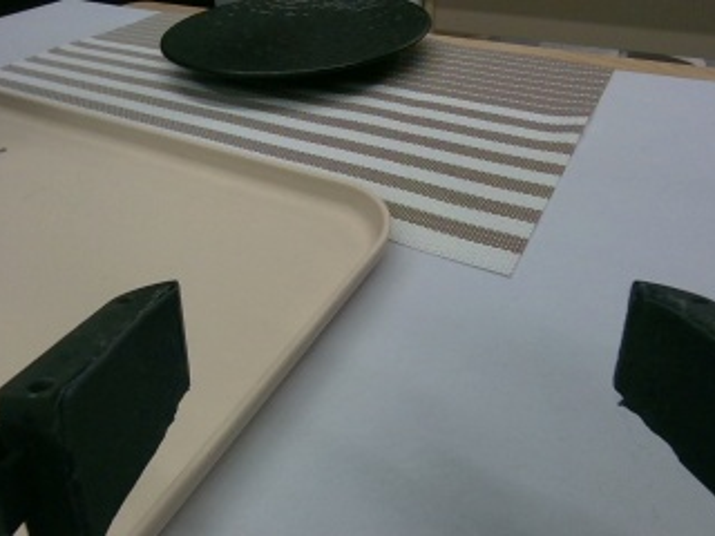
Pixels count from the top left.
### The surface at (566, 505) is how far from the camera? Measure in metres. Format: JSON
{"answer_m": 0.125}

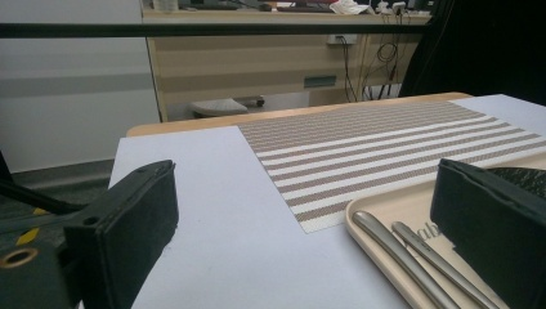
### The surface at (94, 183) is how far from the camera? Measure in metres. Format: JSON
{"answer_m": 1.328}

